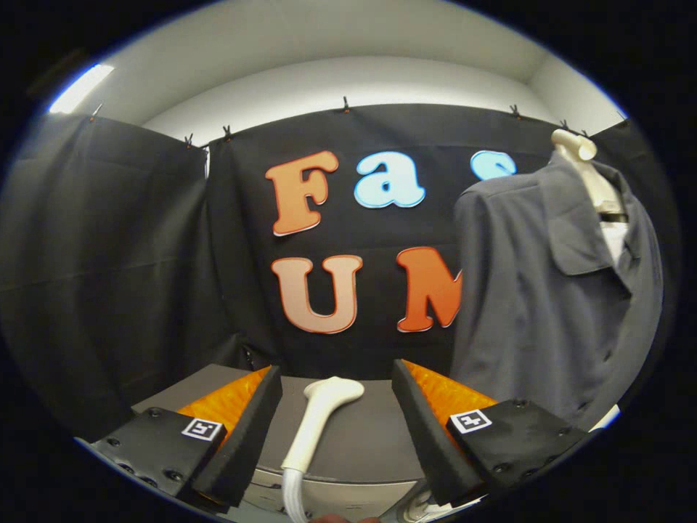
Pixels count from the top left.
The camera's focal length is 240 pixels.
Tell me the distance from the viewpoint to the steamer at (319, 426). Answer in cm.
~27.1 cm
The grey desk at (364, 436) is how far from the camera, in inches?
~10.7 in
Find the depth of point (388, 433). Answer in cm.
~27.3 cm
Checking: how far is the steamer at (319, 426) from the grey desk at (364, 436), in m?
~0.075 m
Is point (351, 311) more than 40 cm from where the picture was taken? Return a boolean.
True
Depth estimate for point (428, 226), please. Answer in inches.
~30.0 in
